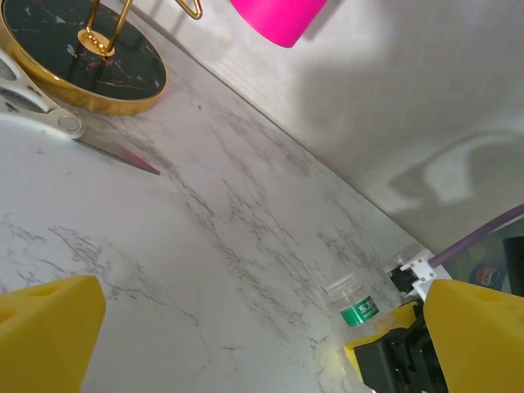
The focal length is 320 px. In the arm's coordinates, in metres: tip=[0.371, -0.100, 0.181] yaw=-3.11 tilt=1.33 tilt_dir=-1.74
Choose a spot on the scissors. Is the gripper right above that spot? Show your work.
Scissors: pixel (53, 119)
Going straight down, the gripper lands at: (85, 387)
Error right in the image ≈ -0.097 m
Error up in the image ≈ 0.176 m
Image right, in the arm's axes = (cos(yaw), sin(yaw)) = (cos(-3.11), sin(-3.11)) = (-1.000, -0.032)
Image up, in the arm's axes = (-sin(yaw), cos(yaw)) = (0.032, -1.000)
Move = error right × image right + error up × image up = -0.097 × (-1.000, -0.032) + 0.176 × (0.032, -1.000) = (0.103, -0.173) m
Goal = tip + move = (0.371, -0.100) + (0.103, -0.173) = (0.474, -0.273) m
Distance to move = √(0.103² + (-0.173)²) = 0.201 m
Lined up (within 0.02 m)? 0.201 ≥ 0.02, so no
